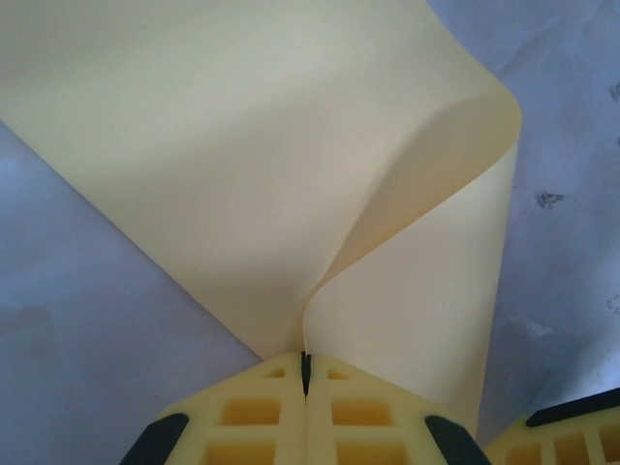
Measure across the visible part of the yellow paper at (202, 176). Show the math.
Physical size: about 12.2 cm
Edge pixels: (39, 153), (504, 221)
Size in the image = sqrt((504 - 39)^2 + (221 - 153)^2) = 470 px
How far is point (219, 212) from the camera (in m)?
0.085
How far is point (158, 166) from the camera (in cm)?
7.9
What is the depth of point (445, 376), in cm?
11.2
